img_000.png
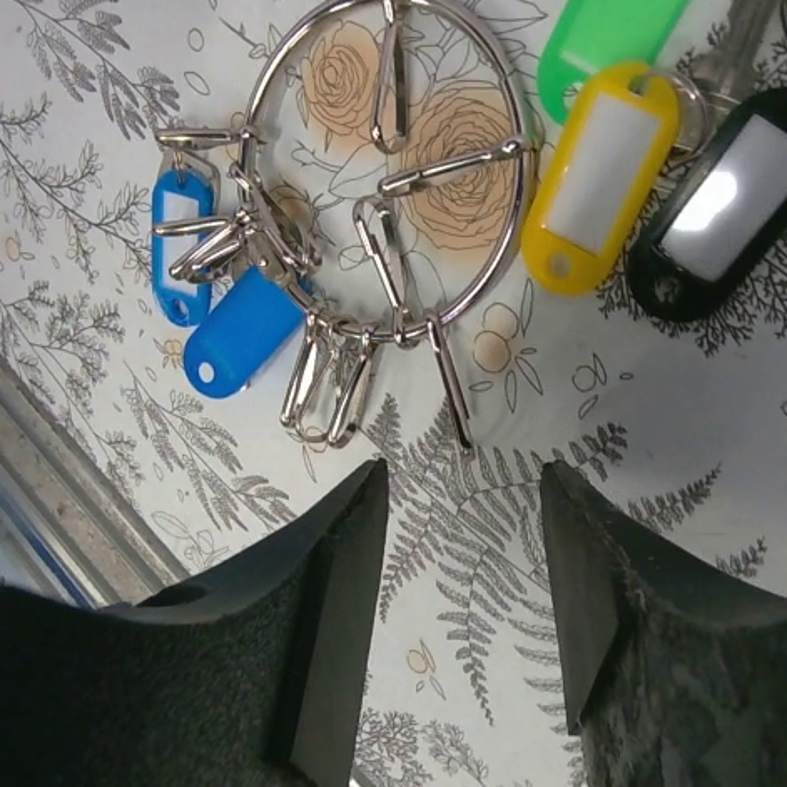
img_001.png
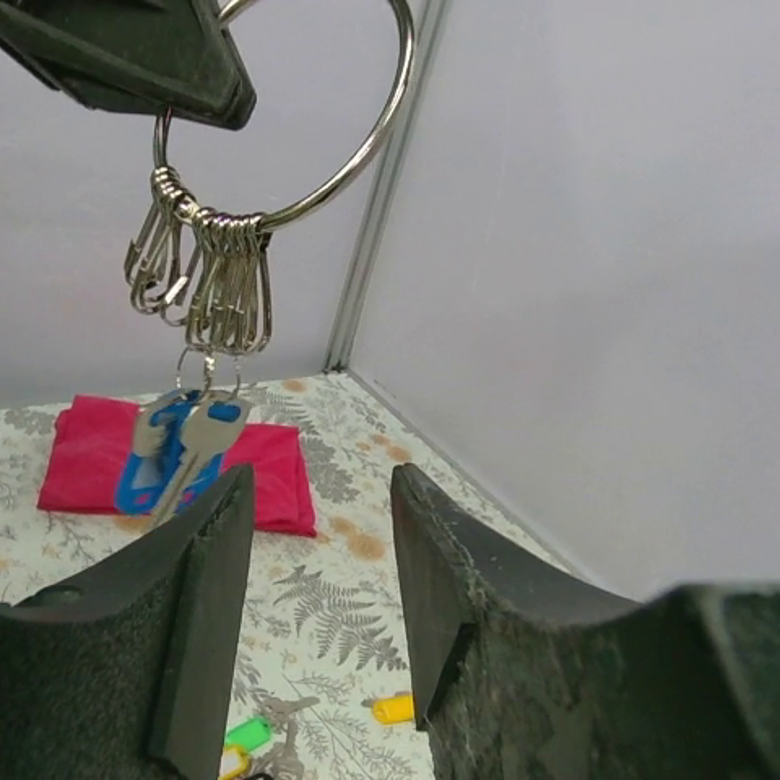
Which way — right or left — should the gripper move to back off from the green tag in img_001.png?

right

